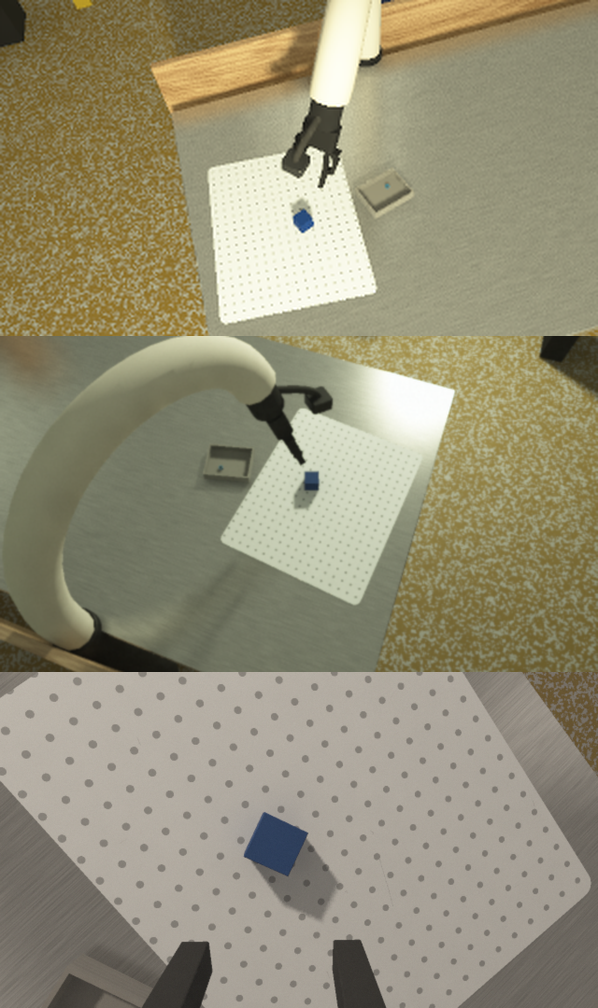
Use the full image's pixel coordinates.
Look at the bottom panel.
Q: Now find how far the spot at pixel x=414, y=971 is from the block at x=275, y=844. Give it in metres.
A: 0.166 m
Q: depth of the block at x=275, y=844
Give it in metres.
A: 0.217 m
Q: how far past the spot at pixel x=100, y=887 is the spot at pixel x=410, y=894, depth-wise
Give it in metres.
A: 0.036 m
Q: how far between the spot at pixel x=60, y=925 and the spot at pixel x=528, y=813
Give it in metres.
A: 0.380 m
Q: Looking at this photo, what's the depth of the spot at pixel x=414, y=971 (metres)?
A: 0.274 m
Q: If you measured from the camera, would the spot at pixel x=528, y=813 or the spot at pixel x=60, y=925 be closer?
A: the spot at pixel x=60, y=925
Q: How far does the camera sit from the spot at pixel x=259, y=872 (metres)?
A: 0.250 m
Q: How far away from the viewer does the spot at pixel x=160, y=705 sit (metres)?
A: 0.232 m
